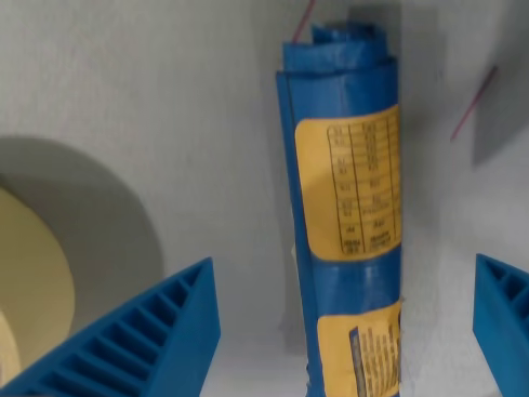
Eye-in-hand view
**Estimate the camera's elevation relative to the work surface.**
23.1 cm

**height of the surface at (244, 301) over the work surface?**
0.0 cm

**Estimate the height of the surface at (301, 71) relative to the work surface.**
2.3 cm

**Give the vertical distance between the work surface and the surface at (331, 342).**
2.8 cm

